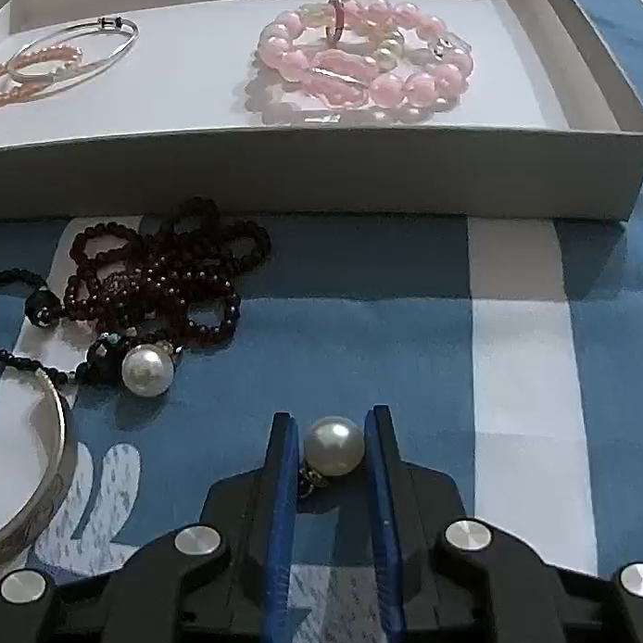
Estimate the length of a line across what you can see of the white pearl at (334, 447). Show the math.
Physical size ≈ 1.4 cm
Endpoints: (334, 416), (334, 477)
Size in the image = 477 − 416 = 61 px
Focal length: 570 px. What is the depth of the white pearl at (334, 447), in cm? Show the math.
Distance = focal length × physical size ÷ size in the image = 570 × 1.4 ÷ 61 = 13.1 cm
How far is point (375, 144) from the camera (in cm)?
15.1
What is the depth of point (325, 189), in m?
0.166
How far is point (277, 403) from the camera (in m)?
0.138
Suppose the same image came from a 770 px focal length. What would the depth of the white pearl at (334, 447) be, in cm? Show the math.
Distance = focal length × physical size ÷ size in the image = 770 × 1.4 ÷ 61 = 17.7 cm
